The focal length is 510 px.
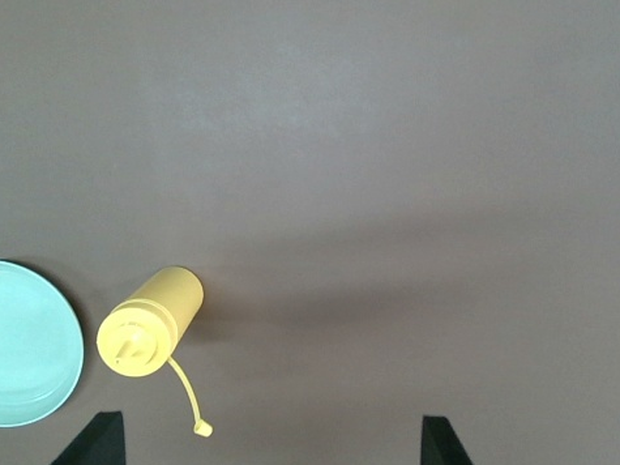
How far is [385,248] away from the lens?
1.888ft

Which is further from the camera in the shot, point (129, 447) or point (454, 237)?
point (129, 447)

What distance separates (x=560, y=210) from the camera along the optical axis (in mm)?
571

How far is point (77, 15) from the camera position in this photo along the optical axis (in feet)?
1.77

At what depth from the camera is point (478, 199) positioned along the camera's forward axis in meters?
0.57

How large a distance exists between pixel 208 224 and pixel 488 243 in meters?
0.32

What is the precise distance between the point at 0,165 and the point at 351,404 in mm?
488

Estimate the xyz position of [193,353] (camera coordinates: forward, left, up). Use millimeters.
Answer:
(594, 137, -143)

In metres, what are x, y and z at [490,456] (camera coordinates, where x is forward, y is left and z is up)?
(0.616, -0.223, -0.278)

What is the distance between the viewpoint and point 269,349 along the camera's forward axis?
593mm

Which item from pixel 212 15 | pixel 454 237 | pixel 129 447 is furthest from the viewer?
pixel 129 447

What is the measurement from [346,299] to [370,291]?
0.03 meters

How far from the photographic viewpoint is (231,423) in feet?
1.99

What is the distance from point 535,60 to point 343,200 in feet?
0.84

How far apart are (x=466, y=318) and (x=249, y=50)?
1.274 feet

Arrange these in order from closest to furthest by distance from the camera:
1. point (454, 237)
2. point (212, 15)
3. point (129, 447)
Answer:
point (212, 15), point (454, 237), point (129, 447)

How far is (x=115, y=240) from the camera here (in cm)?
57.4

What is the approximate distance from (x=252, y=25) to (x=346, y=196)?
0.21 meters

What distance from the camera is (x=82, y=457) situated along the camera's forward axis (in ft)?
0.40

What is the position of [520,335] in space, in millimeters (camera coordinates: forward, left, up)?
(593, -249, -122)

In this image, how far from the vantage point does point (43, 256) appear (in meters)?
0.58

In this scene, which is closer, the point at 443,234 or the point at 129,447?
the point at 443,234
